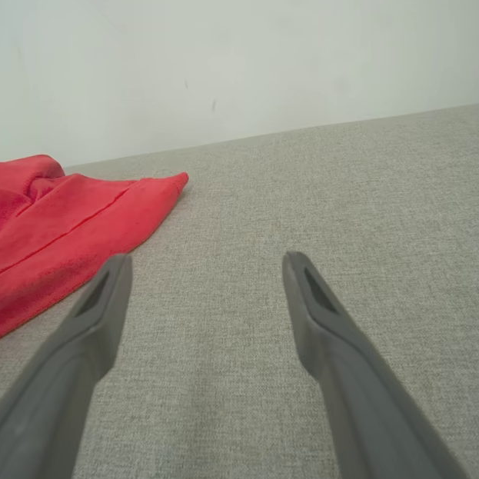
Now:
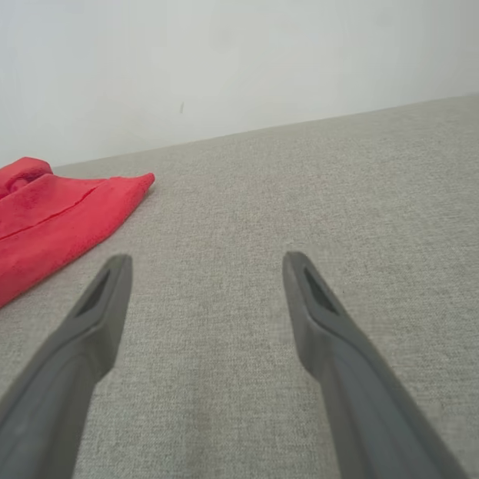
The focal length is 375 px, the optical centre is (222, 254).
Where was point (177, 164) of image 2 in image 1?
[212, 165]
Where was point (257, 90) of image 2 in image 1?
[292, 88]
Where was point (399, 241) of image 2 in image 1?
[465, 259]
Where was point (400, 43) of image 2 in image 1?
[447, 41]
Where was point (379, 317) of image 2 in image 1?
[448, 347]
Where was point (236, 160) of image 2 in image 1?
[275, 162]
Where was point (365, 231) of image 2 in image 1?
[426, 246]
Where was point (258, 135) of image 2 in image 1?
[297, 136]
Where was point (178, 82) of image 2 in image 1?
[211, 79]
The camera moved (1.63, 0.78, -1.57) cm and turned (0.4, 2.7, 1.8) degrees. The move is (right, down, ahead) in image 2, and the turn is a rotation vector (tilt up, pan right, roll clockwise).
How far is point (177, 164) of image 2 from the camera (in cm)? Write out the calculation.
In image 1: (212, 165)
Lens distortion: small
Corrected for the turn = (212, 165) rotated by (-0.4, -2.7, -1.8) degrees = (192, 168)
Parallax in x = 192 − 177 = 15 px
Pixels from centre = 192 − 222 = -30 px
Depth = (focal length × move right − pixels from centre × move ahead) ÷ parallax = (375 × 1.63 − (-30) × (-1.57)) ÷ 15 = (611.25 − 47.1) ÷ 15 = 564.15 ÷ 15 = 37.6 cm
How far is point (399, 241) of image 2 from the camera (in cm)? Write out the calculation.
In image 1: (465, 259)
Lens distortion: small
Corrected for the turn = (465, 259) rotated by (-0.4, -2.7, -1.8) degrees = (441, 254)
Parallax in x = 441 − 399 = 42 px
Pixels from centre = 441 − 222 = 219 px
Depth = (focal length × move right − pixels from centre × move ahead) ÷ parallax = (375 × 1.63 − 219 × (-1.57)) ÷ 42 = (611.25 − (-343.83)) ÷ 42 = 955.08 ÷ 42 = 22.7 cm
